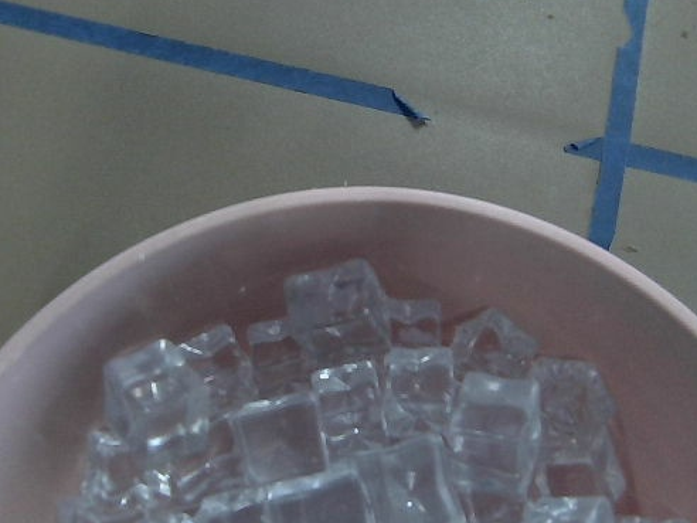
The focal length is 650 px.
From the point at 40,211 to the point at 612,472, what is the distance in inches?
8.44

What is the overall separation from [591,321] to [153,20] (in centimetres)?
20.4

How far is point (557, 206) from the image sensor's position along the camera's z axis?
25.5 centimetres

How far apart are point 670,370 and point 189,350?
0.123 metres

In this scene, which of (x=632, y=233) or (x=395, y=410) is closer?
(x=395, y=410)

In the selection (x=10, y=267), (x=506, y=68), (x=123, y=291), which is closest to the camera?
(x=123, y=291)

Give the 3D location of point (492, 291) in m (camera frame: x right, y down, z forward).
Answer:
(0.039, 0.008, 0.178)

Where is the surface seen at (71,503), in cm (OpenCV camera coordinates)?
(-7.4, 6.5, 17.5)

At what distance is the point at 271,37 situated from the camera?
0.264 metres

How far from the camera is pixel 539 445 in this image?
180 mm

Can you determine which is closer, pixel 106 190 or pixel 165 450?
pixel 165 450

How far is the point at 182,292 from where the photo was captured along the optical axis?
6.48 inches

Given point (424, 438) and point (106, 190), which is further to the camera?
point (106, 190)

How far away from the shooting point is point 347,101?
0.260 meters

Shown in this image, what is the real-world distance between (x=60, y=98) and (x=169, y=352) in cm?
13.5

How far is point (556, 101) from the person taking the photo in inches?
10.37

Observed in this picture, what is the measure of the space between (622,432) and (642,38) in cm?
17.0

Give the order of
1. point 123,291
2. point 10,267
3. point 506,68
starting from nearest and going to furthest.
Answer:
1. point 123,291
2. point 10,267
3. point 506,68

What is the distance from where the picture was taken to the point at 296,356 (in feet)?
0.620

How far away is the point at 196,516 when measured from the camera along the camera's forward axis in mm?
171

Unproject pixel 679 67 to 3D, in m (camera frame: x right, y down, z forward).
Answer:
(0.134, -0.079, 0.269)

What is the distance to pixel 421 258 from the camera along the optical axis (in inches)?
6.83

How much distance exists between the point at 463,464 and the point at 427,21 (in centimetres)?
17.9
